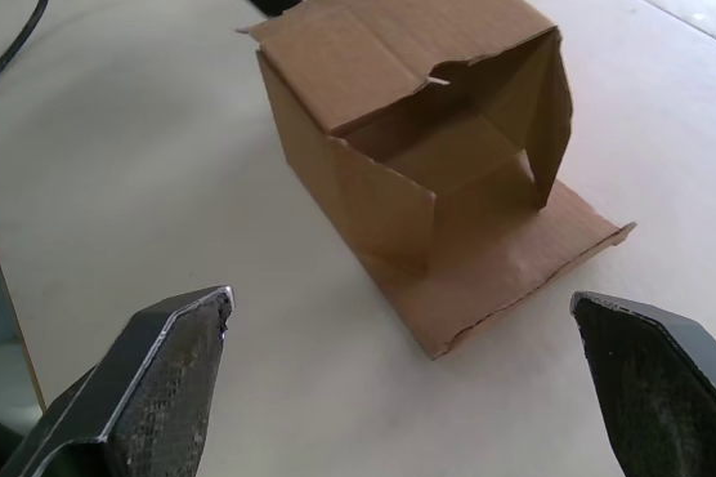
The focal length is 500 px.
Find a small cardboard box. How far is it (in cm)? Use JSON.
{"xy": [416, 81], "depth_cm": 18.2}
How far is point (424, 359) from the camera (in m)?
0.19
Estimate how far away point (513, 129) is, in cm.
22.9
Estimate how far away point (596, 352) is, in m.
0.10
